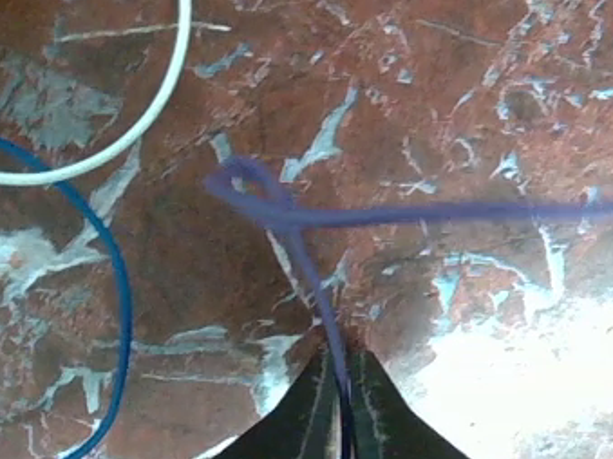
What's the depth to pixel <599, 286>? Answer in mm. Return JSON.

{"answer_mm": 144}

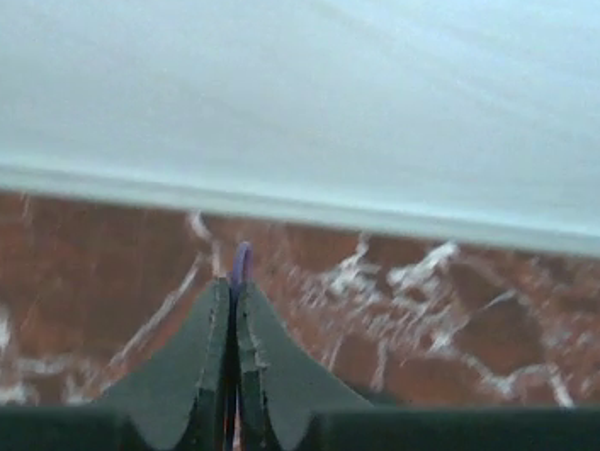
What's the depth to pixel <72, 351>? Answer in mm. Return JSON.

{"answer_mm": 478}

